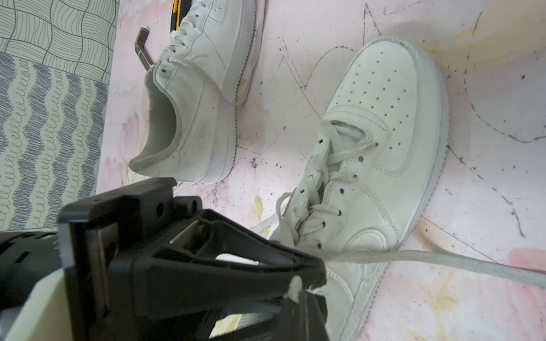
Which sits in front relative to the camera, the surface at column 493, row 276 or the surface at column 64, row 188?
The surface at column 493, row 276.
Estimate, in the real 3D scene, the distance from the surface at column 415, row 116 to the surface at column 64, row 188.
79.8 centimetres.
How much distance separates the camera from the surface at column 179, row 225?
14.0 centimetres.
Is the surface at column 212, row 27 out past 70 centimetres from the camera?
No.
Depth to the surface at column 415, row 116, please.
17.1 centimetres.
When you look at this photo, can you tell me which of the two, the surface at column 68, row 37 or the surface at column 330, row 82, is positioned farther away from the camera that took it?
The surface at column 68, row 37.
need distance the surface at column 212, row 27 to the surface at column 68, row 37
54.1 centimetres.
